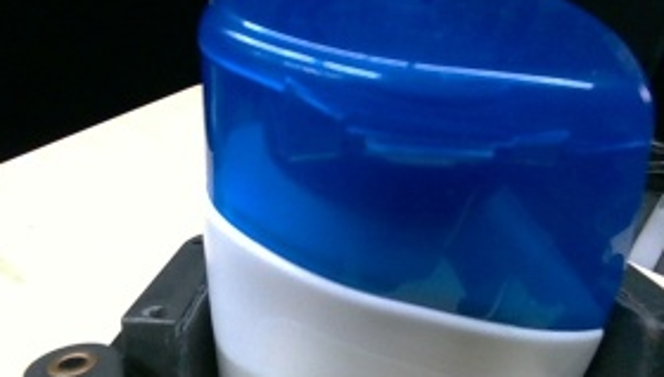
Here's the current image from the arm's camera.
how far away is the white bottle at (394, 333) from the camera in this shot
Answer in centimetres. 5.9 centimetres
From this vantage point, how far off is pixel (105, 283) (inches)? 14.5 inches
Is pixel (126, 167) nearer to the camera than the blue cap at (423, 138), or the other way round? the blue cap at (423, 138)
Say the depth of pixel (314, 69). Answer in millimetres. 51 millimetres
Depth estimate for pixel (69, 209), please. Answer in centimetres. 43.7 centimetres
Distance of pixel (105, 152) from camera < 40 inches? yes
